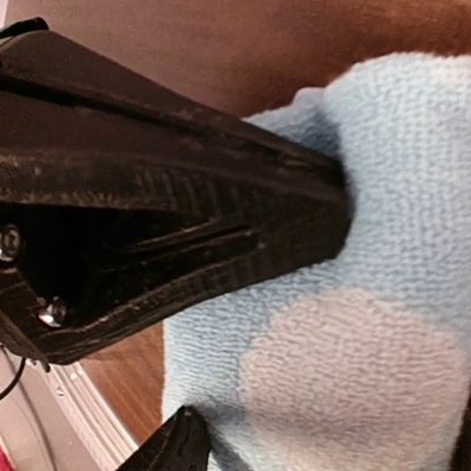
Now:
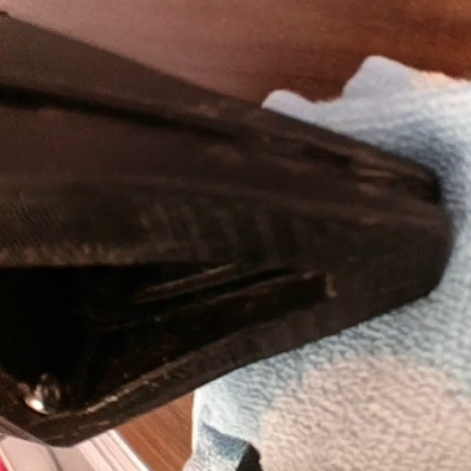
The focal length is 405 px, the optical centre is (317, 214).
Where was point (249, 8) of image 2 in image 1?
[237, 38]
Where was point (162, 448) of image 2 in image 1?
[143, 414]
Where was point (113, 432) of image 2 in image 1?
[100, 400]
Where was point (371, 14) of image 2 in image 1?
[327, 53]
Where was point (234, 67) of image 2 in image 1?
[223, 85]
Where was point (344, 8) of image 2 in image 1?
[307, 47]
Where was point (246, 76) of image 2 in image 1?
[231, 94]
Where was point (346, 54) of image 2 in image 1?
[306, 84]
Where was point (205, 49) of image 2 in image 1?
[201, 67]
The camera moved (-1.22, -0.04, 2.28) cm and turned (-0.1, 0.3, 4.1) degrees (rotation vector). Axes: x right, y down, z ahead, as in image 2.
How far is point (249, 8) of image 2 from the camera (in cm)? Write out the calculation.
Same point in image 1: (237, 38)
Lens distortion: too large to triangulate
Depth by eye ~ 9.4 cm
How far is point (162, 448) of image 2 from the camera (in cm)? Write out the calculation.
Same point in image 1: (143, 414)
Lens distortion: too large to triangulate
Depth by eye ~ 18.1 cm
